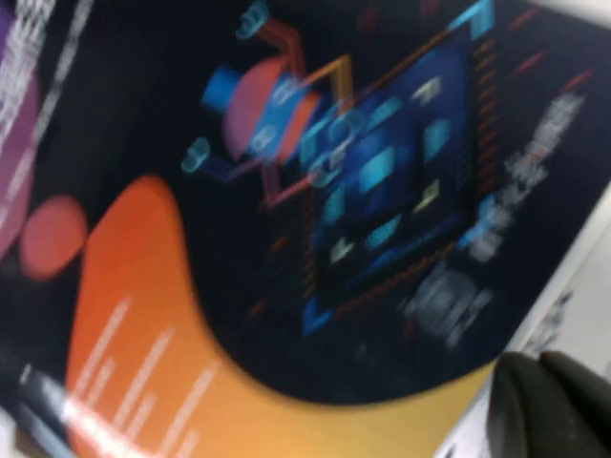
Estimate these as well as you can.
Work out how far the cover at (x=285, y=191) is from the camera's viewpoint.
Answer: Around 16.3 cm
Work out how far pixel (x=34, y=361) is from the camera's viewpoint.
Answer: Around 20.5 cm
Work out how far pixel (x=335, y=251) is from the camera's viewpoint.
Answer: Around 15.5 cm
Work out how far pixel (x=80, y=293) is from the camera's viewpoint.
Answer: Around 19.6 cm
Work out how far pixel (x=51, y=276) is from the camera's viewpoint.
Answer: Around 20.2 cm
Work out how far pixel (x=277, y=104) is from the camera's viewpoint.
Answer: Around 16.5 cm
